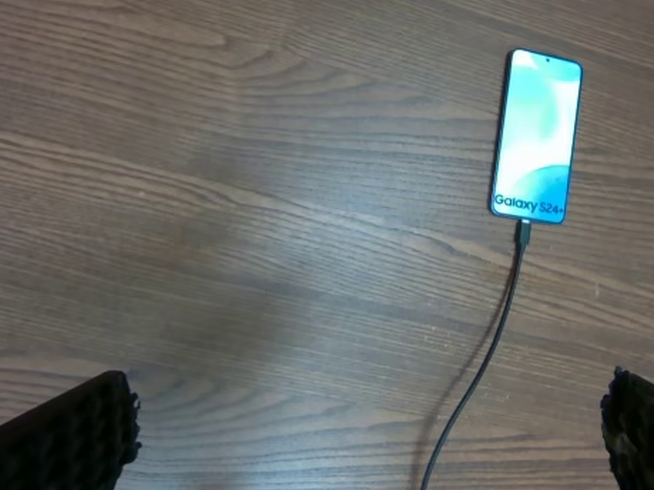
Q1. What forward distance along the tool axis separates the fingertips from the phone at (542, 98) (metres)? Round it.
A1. 0.37 m.

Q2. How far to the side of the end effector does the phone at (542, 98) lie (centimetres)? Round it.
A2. 17 cm to the right.

